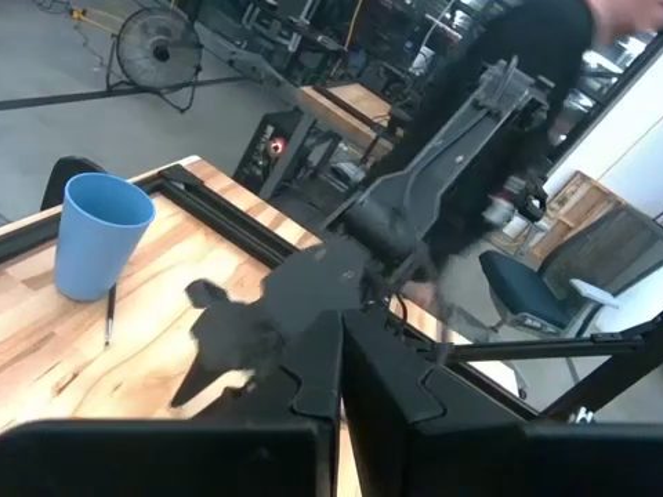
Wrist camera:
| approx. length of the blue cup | 0.131m |
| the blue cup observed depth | 0.408m |
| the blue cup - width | 0.072m |
